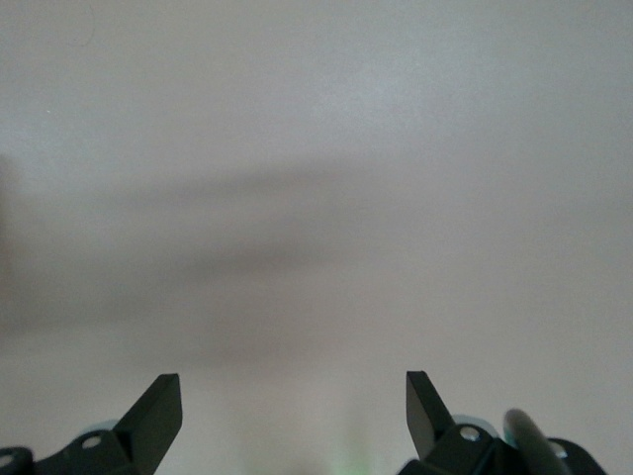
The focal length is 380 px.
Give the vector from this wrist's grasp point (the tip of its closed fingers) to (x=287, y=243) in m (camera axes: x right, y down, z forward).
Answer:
(-0.034, -0.053, 0.379)

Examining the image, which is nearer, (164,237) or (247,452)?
(164,237)

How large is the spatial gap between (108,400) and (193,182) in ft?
1.300

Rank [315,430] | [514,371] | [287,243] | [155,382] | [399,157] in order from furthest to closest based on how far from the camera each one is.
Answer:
[315,430] > [514,371] > [287,243] > [399,157] > [155,382]

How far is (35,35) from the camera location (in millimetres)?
474

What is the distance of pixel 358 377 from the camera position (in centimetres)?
60.0

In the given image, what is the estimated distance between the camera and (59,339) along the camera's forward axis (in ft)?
1.944

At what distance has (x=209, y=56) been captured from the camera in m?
0.478

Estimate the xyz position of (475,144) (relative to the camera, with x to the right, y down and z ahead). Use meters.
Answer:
(0.205, -0.124, 0.500)

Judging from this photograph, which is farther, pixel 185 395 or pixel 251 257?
pixel 185 395

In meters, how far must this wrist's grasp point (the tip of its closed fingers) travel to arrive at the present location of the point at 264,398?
0.498

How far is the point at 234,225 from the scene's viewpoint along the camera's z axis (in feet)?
1.760

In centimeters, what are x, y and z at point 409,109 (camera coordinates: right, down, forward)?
(11.7, -16.7, 49.0)

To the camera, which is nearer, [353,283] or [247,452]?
[353,283]

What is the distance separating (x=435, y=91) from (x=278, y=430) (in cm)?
56.9

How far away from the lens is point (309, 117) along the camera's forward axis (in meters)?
0.495

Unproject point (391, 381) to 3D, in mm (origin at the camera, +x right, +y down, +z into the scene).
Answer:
(114, 224, 601)

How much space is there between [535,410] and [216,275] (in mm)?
548

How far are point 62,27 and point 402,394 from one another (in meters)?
0.694

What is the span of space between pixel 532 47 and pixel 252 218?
0.416 m

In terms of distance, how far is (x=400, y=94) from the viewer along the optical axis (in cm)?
48.5

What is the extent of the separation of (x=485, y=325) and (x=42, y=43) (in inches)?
27.97

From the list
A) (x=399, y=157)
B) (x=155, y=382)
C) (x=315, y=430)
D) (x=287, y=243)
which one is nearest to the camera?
(x=155, y=382)

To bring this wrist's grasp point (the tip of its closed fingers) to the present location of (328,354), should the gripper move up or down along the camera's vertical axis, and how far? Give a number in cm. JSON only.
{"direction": "down", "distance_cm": 11.8}

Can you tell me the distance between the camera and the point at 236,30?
46.9cm

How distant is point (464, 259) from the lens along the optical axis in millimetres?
544

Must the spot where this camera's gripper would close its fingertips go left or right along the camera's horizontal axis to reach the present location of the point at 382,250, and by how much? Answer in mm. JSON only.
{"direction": "right", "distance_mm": 100}
